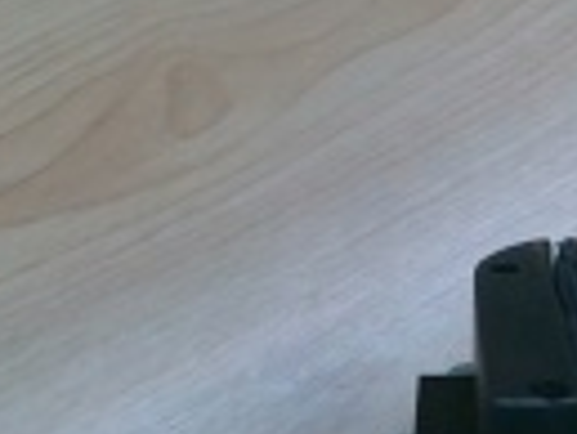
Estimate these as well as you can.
Measured from the camera, the surface at (87,248) is 0.160m away.
Measured in 3D, the distance from the surface at (534,149) to the surface at (38,364) is 0.087m.
From the viewpoint of this photo, the surface at (534,149) is 0.164m away.
The vector from the surface at (507,185) to the surface at (181,73) has a length of 0.060m.
Between the surface at (556,328) and the surface at (181,73), the object deeper in the scene is the surface at (181,73).
The distance from the camera to the surface at (494,212) comes out to 0.159m.
